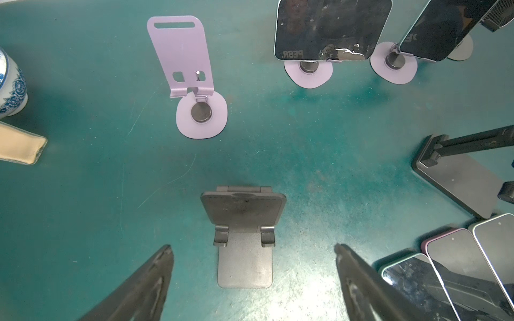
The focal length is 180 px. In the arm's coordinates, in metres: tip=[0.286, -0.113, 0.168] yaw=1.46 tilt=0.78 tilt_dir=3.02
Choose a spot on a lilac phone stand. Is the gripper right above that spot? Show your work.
Lilac phone stand: at (179, 41)
Spot straight below the gripper: (250, 232)
Gap right in the picture ~ -0.080 m
Gap up in the picture ~ 0.192 m
Picture right, in the arm's axes = (cos(yaw), sin(yaw)) = (cos(1.46), sin(1.46)) = (0.111, 0.994)
Picture up, in the arm's axes = (-sin(yaw), cos(yaw)) = (-0.994, 0.111)
Move = gap right * picture right + gap up * picture up = -0.080 * (0.111, 0.994) + 0.192 * (-0.994, 0.111) = (-0.200, -0.058) m
New position = tip + move = (0.286, -0.113) + (-0.200, -0.058) = (0.086, -0.171) m
Distance to move = sqrt((-0.200)**2 + (-0.058)**2) = 0.208 m
Lined up (within 0.02 m)? 0.208 >= 0.02, so no
